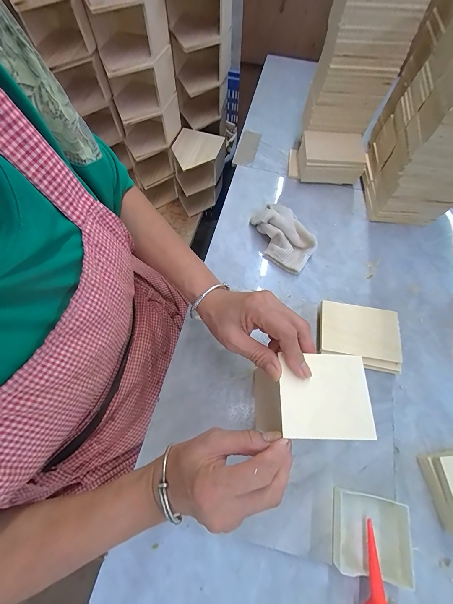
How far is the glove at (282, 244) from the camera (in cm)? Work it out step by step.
Opposite edges: (256, 212), (304, 266)
Physical size ≈ 12.2 cm
Size in the image = √((304 − 256)² + (266 − 212)²) = 72 px
Focal length ≈ 250 px
Depth = focal length × physical size ÷ size in the image = 250 × 12.2 ÷ 72 = 42.4 cm
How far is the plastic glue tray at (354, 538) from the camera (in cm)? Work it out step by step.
Opposite edges: (335, 487), (413, 589)
Physical size ≈ 14.1 cm
Size in the image = √((413 − 335)² + (589 − 487)²) = 128 px
Depth = focal length × physical size ÷ size in the image = 250 × 14.1 ÷ 128 = 27.5 cm
